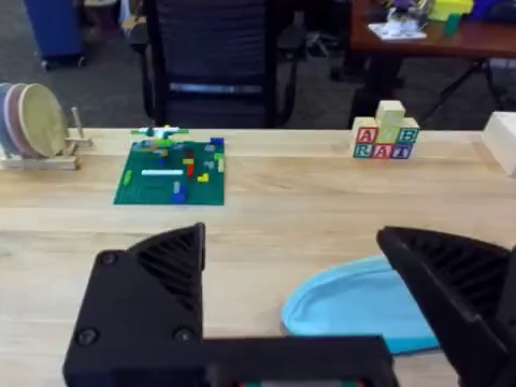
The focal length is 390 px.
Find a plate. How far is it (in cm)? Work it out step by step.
Position in the image: (42, 118)
Endpoints: (25, 87), (58, 151)
Span in pixels = √((58 − 25)² + (151 − 87)²) = 72 px
Actual span ≈ 11.0 cm
Depth = focal length × actual span ÷ span in pixels = 390 × 11.0 ÷ 72 = 59.6 cm
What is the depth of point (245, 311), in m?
0.431
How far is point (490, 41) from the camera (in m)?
1.315
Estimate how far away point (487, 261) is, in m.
0.136
